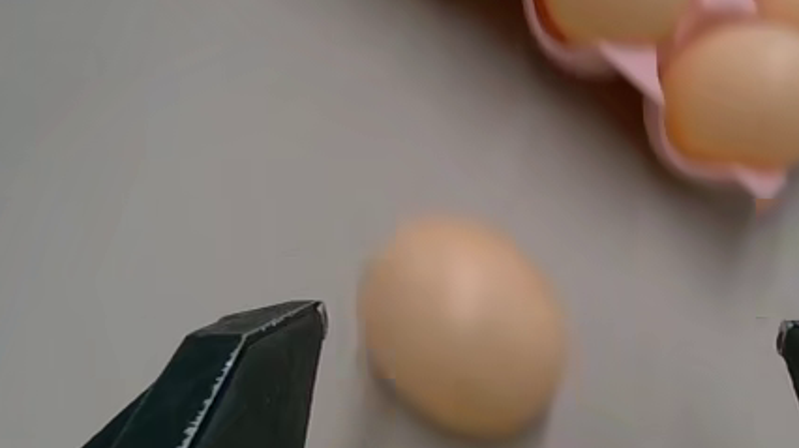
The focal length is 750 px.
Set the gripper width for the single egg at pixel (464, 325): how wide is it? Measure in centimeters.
about 4.5 cm
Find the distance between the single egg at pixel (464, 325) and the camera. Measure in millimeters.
about 138 mm
